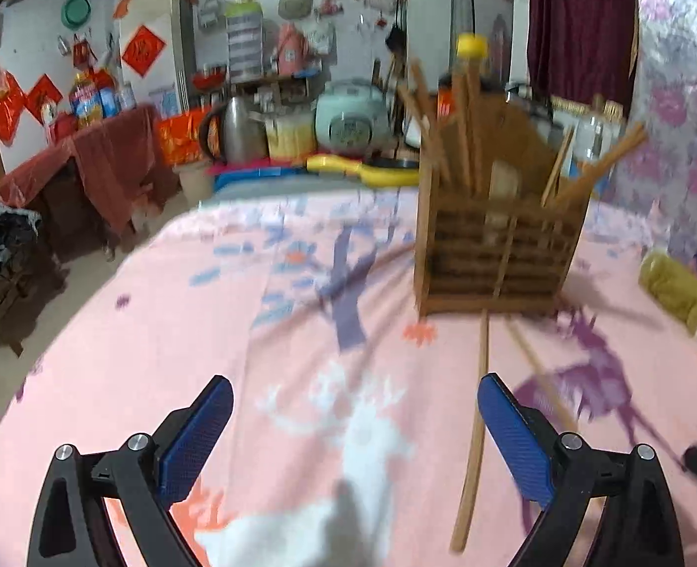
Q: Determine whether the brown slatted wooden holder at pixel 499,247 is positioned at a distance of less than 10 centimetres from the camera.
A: no
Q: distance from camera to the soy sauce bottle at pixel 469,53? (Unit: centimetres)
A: 23.2 centimetres
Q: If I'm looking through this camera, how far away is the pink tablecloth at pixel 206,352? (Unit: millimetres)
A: 234 millimetres
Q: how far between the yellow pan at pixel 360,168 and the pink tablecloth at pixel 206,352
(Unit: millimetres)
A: 521 millimetres
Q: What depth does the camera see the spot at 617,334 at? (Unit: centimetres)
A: 22.2 centimetres
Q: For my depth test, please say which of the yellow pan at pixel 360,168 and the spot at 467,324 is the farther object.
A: the yellow pan at pixel 360,168
